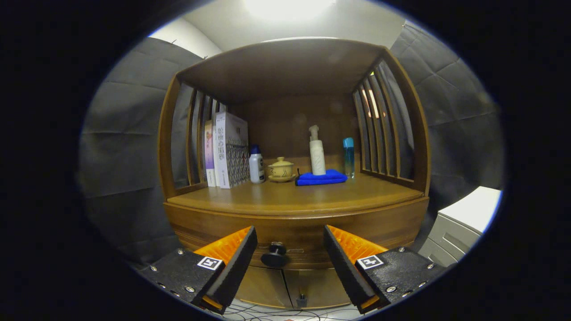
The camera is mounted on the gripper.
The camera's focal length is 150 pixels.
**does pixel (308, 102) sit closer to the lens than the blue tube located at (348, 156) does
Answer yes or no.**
No

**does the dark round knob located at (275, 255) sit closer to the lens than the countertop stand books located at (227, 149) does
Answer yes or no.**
Yes

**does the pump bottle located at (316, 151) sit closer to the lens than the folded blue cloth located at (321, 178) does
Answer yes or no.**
No

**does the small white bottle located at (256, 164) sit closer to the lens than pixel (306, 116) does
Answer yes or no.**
Yes

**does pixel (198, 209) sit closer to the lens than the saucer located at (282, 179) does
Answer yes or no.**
Yes

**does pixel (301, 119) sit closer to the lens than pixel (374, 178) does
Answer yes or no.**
No

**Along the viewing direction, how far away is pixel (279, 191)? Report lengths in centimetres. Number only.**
33.2

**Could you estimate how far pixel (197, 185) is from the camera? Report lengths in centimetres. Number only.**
36.8

